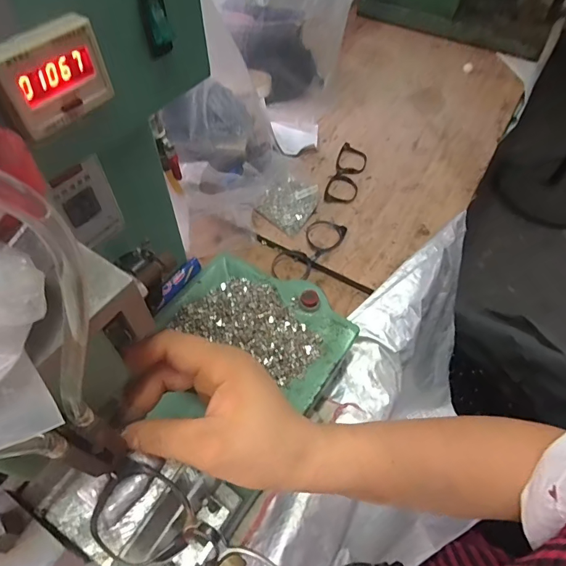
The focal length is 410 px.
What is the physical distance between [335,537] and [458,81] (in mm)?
1283

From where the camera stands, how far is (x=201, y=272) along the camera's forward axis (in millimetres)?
504

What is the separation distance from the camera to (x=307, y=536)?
405mm

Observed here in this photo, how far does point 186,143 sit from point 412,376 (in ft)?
1.834

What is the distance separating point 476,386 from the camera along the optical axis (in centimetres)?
141.8

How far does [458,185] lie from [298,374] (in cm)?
66.6

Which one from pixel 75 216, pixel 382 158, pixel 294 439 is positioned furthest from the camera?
pixel 382 158

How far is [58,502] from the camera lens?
251 millimetres

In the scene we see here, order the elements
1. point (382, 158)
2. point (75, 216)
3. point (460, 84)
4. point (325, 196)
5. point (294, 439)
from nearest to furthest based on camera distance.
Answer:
point (294, 439), point (75, 216), point (325, 196), point (382, 158), point (460, 84)

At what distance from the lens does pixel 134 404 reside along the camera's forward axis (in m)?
0.252

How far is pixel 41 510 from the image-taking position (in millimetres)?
248

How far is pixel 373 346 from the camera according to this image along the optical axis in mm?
524

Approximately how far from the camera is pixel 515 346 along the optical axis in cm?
137.1

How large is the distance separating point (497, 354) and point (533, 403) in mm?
218

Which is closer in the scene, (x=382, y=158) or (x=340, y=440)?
(x=340, y=440)

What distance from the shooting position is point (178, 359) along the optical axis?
24.5 cm

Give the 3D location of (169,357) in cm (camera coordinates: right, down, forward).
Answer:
(-6.8, 4.5, 24.5)

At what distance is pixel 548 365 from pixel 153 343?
1479 mm

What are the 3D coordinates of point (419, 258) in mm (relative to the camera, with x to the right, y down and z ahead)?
(207, -37, 618)

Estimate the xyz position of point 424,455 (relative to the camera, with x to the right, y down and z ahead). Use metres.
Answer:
(0.100, 0.122, 0.288)

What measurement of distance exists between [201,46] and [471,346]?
54.97 inches

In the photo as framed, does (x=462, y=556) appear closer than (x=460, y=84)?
Yes

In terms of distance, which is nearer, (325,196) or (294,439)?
(294,439)
